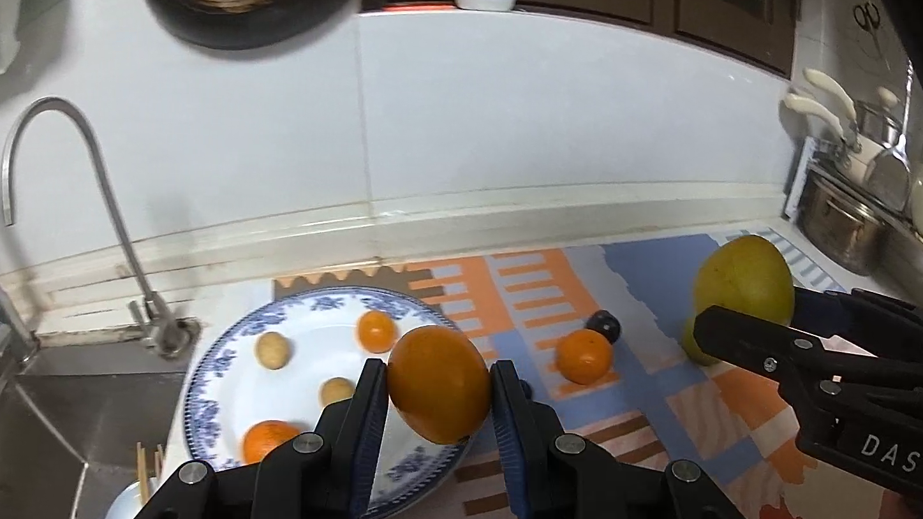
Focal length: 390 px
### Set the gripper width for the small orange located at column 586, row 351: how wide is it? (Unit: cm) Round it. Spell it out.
four centimetres

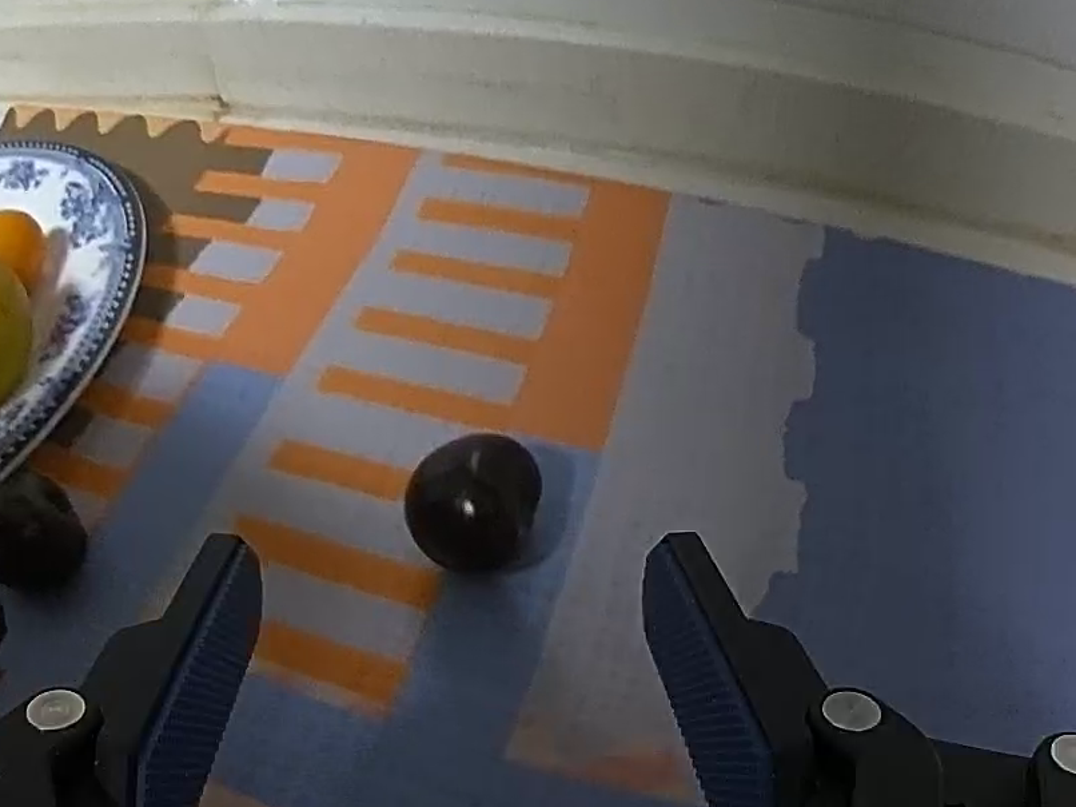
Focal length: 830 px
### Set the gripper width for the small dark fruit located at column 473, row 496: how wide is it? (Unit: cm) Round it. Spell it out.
three centimetres

